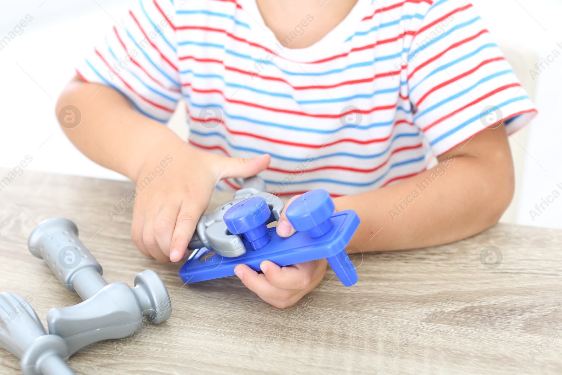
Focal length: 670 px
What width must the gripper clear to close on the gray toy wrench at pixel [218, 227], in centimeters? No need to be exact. 4
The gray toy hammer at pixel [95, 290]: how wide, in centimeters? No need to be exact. 8
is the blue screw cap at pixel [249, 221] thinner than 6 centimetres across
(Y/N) Y
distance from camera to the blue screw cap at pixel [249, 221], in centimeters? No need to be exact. 49
